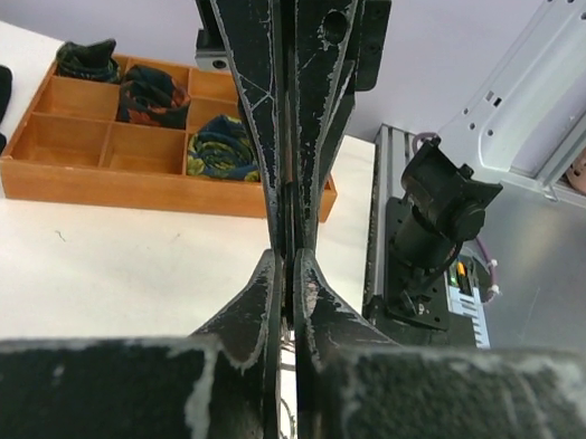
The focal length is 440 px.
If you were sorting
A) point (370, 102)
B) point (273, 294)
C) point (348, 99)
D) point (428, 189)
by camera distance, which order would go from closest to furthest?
point (273, 294) → point (348, 99) → point (428, 189) → point (370, 102)

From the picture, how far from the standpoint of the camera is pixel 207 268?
43.8 cm

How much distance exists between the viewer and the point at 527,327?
49.0 cm

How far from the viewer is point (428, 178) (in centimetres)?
42.7

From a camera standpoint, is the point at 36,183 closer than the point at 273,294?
No

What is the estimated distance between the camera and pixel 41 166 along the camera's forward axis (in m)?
0.415

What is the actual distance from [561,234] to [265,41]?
2.205 ft

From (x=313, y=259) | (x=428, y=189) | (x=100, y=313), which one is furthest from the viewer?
(x=428, y=189)

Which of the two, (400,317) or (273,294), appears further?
(400,317)

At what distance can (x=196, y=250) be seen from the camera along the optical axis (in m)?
0.450

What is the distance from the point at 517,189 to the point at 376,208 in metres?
0.300

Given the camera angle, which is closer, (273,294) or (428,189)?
(273,294)

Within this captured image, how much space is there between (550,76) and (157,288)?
15.13 inches

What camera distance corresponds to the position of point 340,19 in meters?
0.123

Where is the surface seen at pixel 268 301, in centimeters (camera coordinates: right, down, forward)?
(-0.5, 1.8, 9.8)

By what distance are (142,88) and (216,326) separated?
0.509 metres

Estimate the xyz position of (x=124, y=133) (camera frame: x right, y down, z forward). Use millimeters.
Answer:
(-194, -99, 498)

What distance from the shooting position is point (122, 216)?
45.8cm

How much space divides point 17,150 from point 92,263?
144mm

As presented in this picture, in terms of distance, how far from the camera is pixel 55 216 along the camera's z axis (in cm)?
43.5

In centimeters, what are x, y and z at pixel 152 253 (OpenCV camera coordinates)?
(-13.9, 3.3, 43.4)

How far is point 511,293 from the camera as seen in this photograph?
0.525 meters

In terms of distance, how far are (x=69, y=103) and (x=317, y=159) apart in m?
0.515
